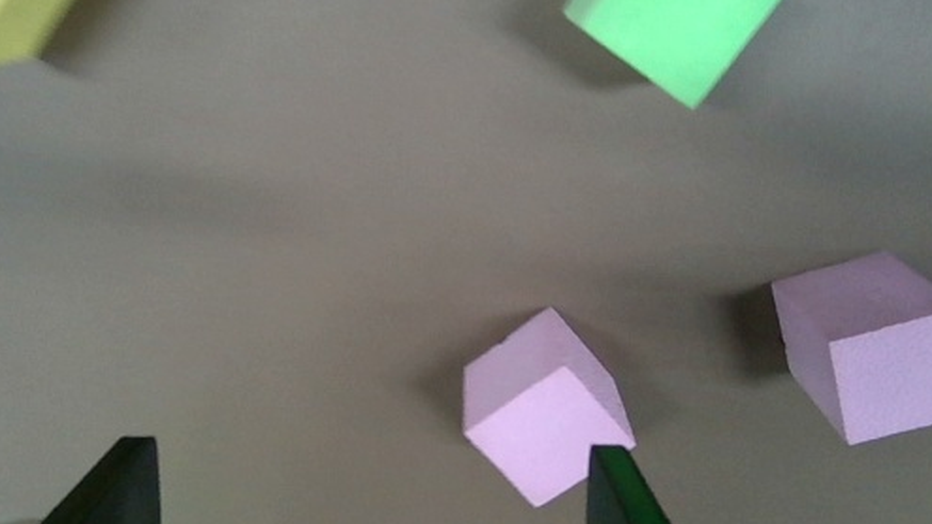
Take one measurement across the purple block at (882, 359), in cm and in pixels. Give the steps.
Physical span ≈ 8.4 cm
Edges: (858, 259), (900, 430)
Span in pixels = √((900 - 858)² + (430 - 259)²) = 176 px
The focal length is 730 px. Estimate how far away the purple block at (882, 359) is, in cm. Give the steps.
Depth = focal length · physical span / span in pixels = 730 · 8.4 / 176 = 34.8 cm
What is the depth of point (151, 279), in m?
0.404
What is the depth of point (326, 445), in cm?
43.6
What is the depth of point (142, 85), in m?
0.368
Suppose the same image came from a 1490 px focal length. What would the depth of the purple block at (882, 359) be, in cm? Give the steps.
Depth = focal length · physical span / span in pixels = 1490 · 8.4 / 176 = 71.1 cm
